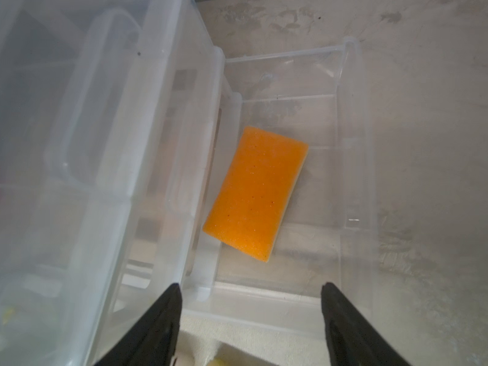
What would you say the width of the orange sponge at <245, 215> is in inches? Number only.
2.8
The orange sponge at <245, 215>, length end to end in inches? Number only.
4.6
